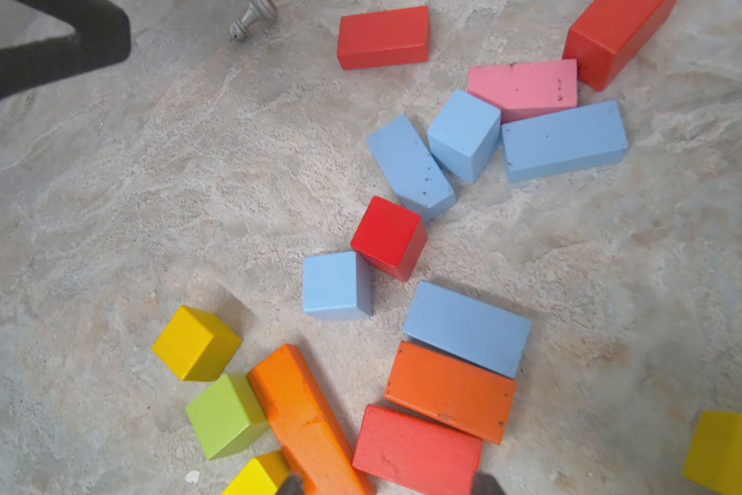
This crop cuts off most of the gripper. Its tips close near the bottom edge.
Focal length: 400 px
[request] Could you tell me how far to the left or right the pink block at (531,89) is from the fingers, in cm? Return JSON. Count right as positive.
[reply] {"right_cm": 8.2}
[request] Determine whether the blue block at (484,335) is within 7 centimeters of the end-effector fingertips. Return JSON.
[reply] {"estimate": false}
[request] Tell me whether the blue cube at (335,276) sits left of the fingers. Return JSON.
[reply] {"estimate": true}
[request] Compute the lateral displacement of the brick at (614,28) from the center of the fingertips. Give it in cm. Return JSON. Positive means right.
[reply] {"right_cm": 11.9}
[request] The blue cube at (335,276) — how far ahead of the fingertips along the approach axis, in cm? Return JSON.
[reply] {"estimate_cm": 12.7}
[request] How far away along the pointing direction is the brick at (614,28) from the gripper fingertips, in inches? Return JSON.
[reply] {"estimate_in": 7.1}
